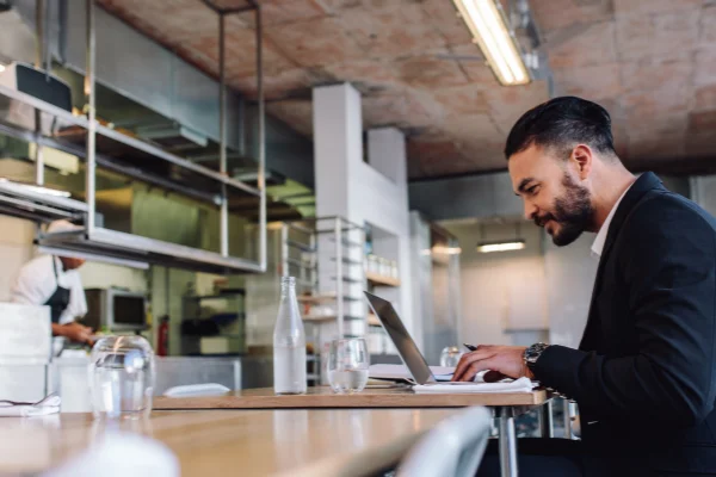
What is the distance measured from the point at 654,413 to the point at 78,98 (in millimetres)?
4644

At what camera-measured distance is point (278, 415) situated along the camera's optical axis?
51.4 inches

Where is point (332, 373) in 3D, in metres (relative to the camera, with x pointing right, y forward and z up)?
(-0.06, 1.83, -0.30)

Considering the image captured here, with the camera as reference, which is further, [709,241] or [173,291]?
[173,291]

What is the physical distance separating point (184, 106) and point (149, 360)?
16.3 feet

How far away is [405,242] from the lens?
27.6ft

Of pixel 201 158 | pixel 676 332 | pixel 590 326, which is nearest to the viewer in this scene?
pixel 676 332

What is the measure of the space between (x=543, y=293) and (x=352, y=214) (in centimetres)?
609

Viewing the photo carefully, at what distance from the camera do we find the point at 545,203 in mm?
1938

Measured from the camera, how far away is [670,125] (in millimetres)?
8430

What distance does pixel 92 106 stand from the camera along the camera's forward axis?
4176mm

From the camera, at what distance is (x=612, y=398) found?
1535 mm

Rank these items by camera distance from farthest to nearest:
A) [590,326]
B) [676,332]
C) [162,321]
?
[162,321] → [590,326] → [676,332]

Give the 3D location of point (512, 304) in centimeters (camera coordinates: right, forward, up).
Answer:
(233, 1233, -100)

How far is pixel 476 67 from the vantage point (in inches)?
261

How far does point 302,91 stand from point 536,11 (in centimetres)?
225

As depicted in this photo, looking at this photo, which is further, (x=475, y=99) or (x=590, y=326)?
(x=475, y=99)

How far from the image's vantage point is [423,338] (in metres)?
8.98

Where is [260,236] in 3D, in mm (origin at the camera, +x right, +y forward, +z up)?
(-657, 5527, 12)

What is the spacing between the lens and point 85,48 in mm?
4965

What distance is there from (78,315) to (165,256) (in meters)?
1.55

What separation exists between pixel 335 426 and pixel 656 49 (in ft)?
19.9

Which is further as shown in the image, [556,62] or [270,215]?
[270,215]
